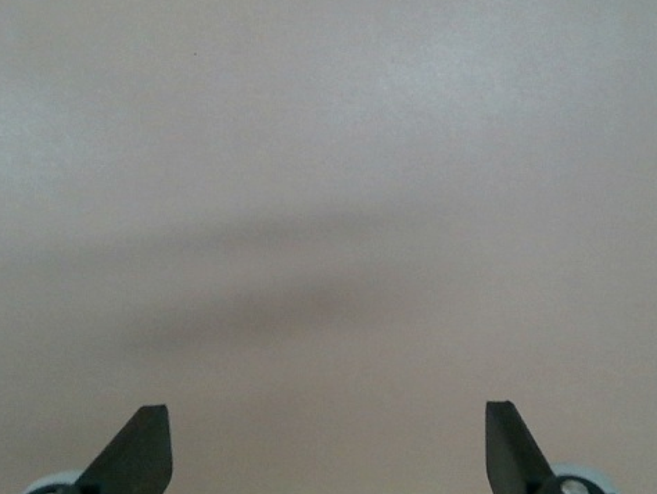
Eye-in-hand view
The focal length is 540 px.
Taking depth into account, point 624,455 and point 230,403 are 494 mm apart.
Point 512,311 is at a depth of 629 mm.
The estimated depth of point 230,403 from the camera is 682 mm.
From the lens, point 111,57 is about 604 mm away.
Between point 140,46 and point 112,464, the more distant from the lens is point 140,46.
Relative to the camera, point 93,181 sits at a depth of 636 mm.
